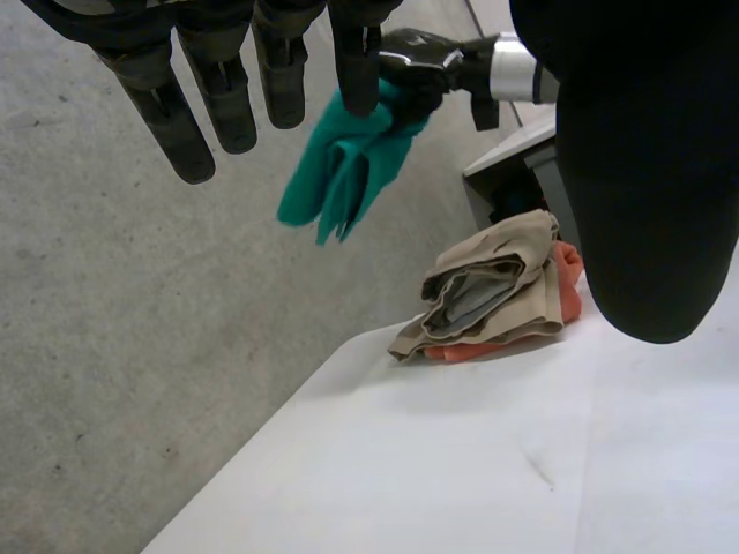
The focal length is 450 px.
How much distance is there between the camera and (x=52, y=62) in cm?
66.9

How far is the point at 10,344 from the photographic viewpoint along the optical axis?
1.769ft

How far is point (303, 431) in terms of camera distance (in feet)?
2.193

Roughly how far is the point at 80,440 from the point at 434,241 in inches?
42.44

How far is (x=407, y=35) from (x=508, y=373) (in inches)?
15.54

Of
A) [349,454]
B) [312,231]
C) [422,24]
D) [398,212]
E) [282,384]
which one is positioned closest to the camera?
[349,454]

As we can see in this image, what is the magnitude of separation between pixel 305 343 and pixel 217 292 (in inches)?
8.21

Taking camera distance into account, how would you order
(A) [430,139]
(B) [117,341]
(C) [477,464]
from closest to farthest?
(C) [477,464] → (B) [117,341] → (A) [430,139]

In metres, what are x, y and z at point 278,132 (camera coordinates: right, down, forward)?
(-0.205, -0.332, 1.009)

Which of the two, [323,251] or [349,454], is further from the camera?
[323,251]

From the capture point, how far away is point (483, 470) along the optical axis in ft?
1.321

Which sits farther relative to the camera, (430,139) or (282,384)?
(430,139)

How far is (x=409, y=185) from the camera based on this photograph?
4.582 feet

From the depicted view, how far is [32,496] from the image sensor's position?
517 mm

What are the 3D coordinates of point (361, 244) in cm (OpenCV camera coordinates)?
(-2.2, -9.2, 113.1)

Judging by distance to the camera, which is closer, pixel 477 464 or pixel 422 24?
pixel 477 464

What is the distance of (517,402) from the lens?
0.469 meters

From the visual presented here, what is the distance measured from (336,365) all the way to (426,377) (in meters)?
0.281

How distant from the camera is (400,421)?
1.804 feet

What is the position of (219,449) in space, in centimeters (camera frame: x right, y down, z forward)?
(-23.5, 26.3, 70.3)

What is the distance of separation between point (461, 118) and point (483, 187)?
31.3 cm

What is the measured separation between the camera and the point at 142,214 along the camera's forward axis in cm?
71.3

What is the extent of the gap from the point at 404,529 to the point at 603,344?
283mm
